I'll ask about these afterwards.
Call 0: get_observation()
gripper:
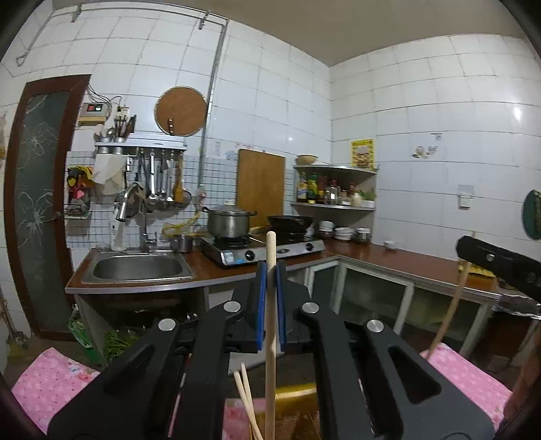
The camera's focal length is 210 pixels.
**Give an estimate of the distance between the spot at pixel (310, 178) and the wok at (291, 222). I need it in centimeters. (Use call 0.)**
The actual distance between the spot at pixel (310, 178) and the wok at (291, 222) is close to 62.2 cm.

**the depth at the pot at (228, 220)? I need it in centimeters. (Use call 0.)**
In camera coordinates, the pot at (228, 220) has a depth of 109.5 cm.

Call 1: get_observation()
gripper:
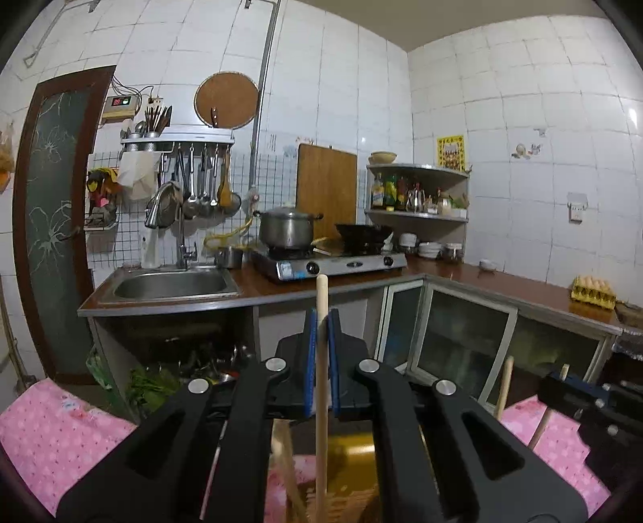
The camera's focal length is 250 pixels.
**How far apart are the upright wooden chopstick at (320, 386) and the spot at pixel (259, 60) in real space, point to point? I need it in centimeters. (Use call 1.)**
The Euclidean distance from the upright wooden chopstick at (320, 386) to the spot at pixel (259, 60) measures 165.8 cm.

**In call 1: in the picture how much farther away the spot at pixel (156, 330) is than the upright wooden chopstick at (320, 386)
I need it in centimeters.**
Relative to the upright wooden chopstick at (320, 386), the spot at pixel (156, 330) is further back by 58.5 cm.

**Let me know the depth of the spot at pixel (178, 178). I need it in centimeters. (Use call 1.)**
The camera is separated from the spot at pixel (178, 178) by 103.0 cm.

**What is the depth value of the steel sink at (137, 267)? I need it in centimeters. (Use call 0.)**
The steel sink at (137, 267) has a depth from the camera of 82.9 cm.

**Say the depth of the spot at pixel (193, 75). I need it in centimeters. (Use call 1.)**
Measured from the camera, the spot at pixel (193, 75) is 96.6 cm away.

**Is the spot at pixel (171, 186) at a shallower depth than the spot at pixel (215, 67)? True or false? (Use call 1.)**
true

